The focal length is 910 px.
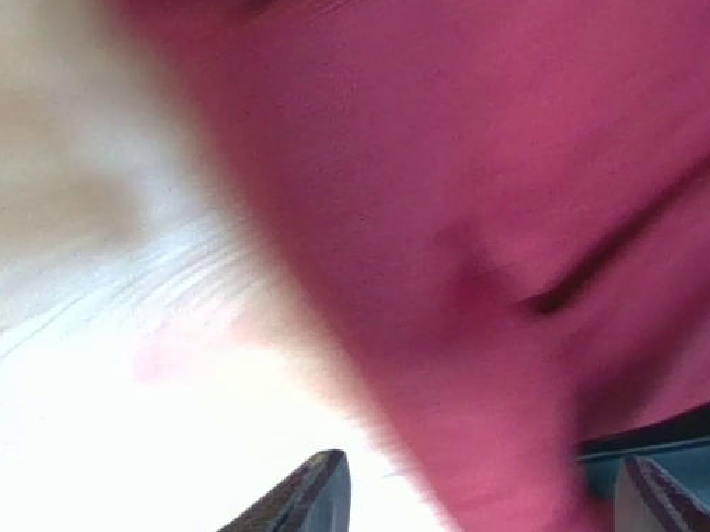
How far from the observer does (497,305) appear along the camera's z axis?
0.221 meters

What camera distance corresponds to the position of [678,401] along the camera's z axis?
27.8cm

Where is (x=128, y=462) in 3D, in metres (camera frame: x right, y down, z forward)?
(-0.046, 0.041, 0.193)

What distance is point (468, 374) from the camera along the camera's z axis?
0.218 metres

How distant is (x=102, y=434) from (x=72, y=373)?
0.017 meters

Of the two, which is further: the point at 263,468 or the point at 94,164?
the point at 263,468

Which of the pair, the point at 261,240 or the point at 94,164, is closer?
the point at 94,164

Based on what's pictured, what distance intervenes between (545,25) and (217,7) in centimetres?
7.1

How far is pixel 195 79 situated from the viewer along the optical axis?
0.160 metres

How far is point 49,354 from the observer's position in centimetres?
17.2

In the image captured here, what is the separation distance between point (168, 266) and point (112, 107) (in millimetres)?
32

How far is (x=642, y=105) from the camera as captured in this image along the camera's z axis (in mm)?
212

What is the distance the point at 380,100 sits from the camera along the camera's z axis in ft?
0.584

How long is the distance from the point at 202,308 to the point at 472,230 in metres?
0.062

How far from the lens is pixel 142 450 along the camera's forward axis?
7.61 inches

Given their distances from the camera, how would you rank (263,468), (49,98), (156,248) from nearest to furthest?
(49,98) → (156,248) → (263,468)

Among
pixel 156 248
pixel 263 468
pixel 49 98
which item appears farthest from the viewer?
pixel 263 468

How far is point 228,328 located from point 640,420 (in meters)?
0.145

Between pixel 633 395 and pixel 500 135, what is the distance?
11.1cm

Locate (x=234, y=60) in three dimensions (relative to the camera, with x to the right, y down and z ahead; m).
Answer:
(-0.019, -0.034, 0.160)

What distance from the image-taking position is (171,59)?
15.7cm

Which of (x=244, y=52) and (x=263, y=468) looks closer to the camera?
(x=244, y=52)

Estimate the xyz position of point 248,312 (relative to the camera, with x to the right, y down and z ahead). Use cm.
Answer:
(-2.1, 1.0, 19.1)
